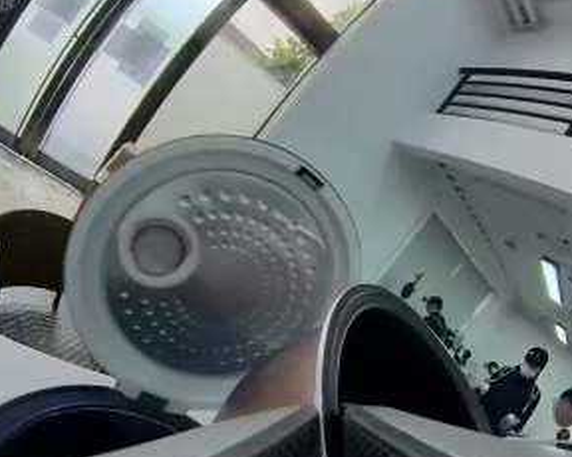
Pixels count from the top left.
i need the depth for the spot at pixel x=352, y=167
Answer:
373.8cm
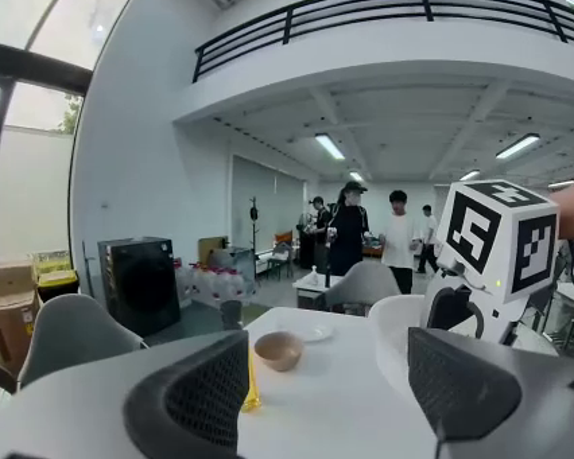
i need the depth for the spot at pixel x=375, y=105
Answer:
263.9cm
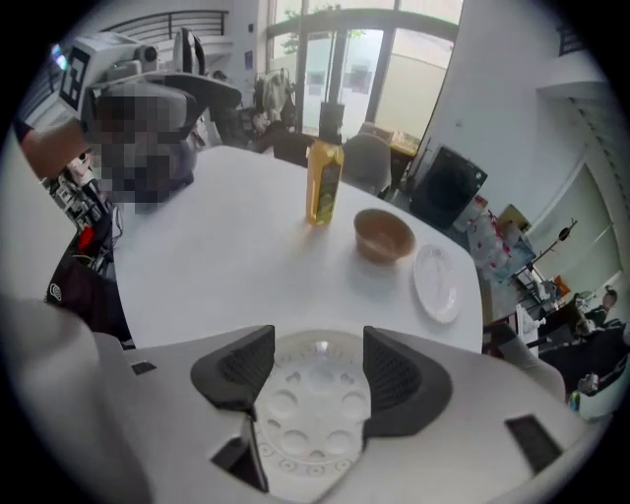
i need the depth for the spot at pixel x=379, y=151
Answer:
80.4cm
